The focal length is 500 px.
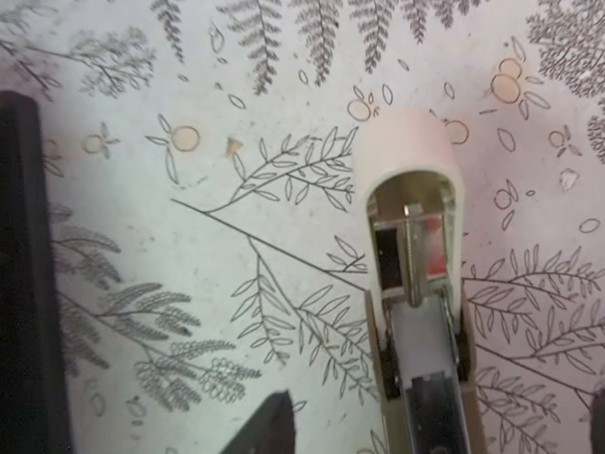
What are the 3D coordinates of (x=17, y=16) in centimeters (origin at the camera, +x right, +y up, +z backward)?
(-9.2, 6.8, -19.2)

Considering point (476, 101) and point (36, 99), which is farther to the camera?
point (36, 99)

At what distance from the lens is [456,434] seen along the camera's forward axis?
13.3 cm

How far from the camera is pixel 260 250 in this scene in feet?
0.550

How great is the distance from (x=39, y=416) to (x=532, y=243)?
0.142 metres

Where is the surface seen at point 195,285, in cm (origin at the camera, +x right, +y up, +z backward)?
(-2.9, -1.5, -16.9)

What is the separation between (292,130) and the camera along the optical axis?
0.563ft

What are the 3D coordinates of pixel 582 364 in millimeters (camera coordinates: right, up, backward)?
(86, -41, -146)

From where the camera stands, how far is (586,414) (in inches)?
5.69

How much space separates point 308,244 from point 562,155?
0.292 feet

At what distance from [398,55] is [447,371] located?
9.8 cm

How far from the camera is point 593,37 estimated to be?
0.158m

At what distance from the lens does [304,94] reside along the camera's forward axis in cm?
17.2

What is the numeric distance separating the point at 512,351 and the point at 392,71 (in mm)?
95

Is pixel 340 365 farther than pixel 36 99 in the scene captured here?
No

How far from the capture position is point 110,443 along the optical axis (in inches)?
6.56

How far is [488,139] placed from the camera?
0.525 feet

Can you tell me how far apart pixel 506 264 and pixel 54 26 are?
0.167m

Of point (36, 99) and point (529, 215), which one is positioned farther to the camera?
point (36, 99)

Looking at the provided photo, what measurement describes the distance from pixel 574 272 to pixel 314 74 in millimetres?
107

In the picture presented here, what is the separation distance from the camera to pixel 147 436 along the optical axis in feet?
0.542
